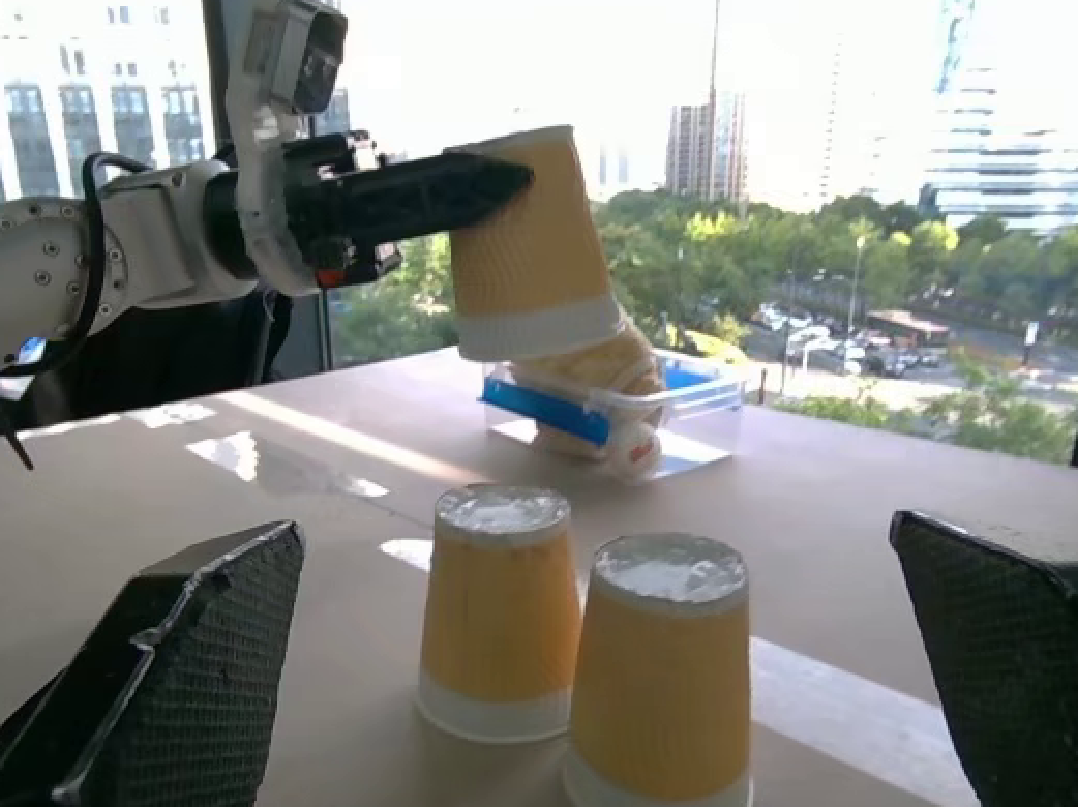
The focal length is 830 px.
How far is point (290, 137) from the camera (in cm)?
35.0
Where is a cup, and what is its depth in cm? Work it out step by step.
Pixel: (654, 774)
Edge pixels: (576, 695), (747, 695)
Span in pixels = 747 − 576 = 171 px
True span ≈ 5.7 cm
Distance from the camera = focal length × true span ÷ span in pixels = 830 × 5.7 ÷ 171 = 27.7 cm
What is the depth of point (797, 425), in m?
0.702
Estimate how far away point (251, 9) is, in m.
0.332
